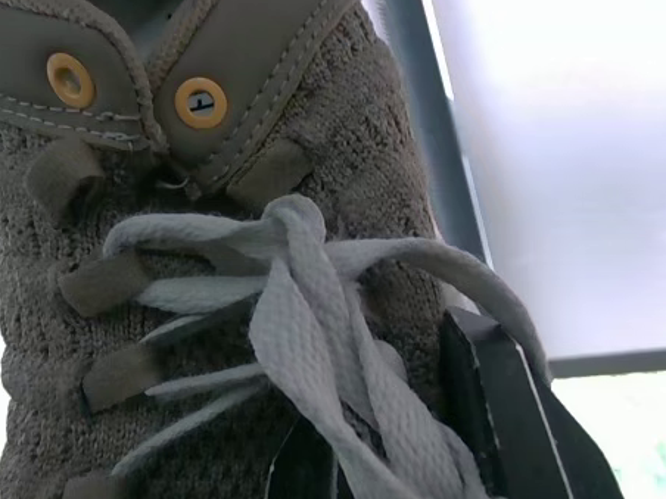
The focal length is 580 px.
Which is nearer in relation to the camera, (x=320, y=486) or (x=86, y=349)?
(x=320, y=486)

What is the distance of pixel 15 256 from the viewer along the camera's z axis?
0.346ft

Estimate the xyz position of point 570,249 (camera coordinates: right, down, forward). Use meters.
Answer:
(0.321, 0.000, 0.763)

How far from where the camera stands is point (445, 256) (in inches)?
3.26

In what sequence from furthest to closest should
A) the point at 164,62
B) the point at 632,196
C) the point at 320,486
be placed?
1. the point at 632,196
2. the point at 164,62
3. the point at 320,486

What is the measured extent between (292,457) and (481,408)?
2.3cm

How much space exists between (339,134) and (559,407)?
0.187 ft

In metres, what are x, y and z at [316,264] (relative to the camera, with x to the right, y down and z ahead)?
(-0.002, 0.002, 0.075)

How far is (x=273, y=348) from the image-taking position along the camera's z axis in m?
0.066

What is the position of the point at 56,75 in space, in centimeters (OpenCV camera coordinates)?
(-4.4, -2.8, 9.6)

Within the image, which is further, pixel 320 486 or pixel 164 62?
pixel 164 62

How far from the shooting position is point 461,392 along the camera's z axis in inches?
3.02

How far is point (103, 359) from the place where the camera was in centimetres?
9.5

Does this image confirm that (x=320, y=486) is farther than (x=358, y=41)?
No

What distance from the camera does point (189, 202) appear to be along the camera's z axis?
0.327 feet

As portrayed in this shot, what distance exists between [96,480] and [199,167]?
2.09 inches

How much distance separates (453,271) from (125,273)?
0.172 feet

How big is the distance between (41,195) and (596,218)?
761 millimetres

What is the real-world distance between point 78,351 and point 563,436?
0.256 ft

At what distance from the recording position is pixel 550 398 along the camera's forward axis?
6.8cm

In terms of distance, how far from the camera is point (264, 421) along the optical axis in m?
0.091

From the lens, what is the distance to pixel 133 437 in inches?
3.70

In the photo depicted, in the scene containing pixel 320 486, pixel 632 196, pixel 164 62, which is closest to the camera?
pixel 320 486
